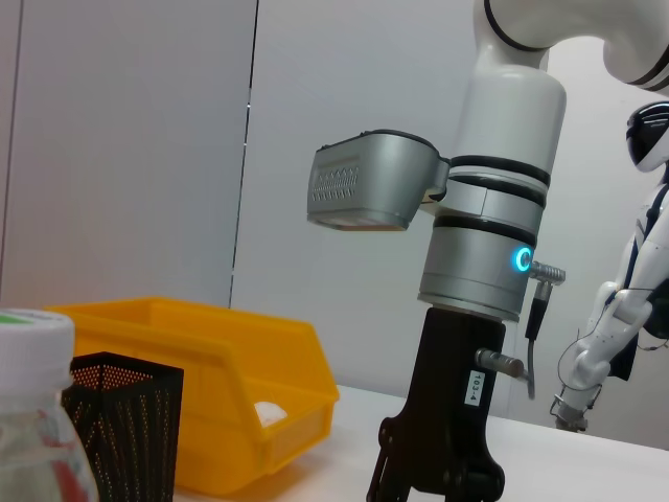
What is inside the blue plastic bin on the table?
The bin is yellow, with something whitish inside.
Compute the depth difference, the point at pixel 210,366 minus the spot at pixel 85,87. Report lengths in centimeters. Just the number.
-14.7
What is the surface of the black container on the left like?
It has a mesh surface full of small holes.
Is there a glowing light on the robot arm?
Yes, there is a glowing ring of light on the robot arm.
